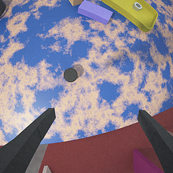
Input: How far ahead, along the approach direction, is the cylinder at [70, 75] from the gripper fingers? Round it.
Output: about 14 cm
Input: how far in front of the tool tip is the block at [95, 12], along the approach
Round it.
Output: about 21 cm
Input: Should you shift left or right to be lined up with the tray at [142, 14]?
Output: right
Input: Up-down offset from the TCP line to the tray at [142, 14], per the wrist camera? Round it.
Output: 24 cm up
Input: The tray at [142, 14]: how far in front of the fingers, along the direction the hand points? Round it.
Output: about 29 cm
